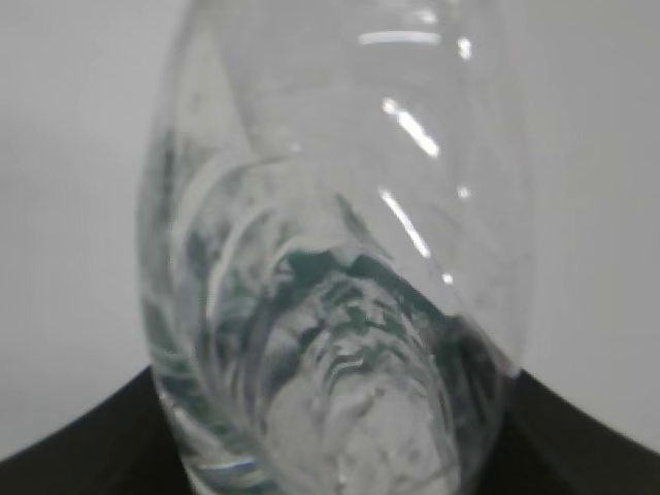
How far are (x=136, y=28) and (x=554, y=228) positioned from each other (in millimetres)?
360

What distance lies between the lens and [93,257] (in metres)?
0.322

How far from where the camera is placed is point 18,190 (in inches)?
11.75

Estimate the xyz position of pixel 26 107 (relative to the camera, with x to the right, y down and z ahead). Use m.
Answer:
(-0.206, -0.082, 0.344)

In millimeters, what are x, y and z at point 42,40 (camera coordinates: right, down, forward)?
(-228, -148, 402)

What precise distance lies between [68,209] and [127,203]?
61 mm

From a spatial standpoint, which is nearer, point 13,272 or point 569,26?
point 13,272

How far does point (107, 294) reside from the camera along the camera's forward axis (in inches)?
12.47

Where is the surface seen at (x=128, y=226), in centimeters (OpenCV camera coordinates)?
(-14.9, -0.2, 37.2)

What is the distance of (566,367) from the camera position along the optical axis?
0.316 meters

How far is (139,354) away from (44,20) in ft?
0.969

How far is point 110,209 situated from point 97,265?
5.6 cm

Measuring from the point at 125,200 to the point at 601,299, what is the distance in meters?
0.338

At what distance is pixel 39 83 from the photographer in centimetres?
37.2

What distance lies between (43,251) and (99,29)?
228 mm

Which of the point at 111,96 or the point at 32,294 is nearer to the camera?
the point at 32,294

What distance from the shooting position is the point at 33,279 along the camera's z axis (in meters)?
0.274

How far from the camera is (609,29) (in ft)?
1.200

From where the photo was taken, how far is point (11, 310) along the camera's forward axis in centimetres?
25.3

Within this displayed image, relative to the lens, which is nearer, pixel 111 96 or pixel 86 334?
pixel 86 334

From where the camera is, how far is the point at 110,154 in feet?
1.315
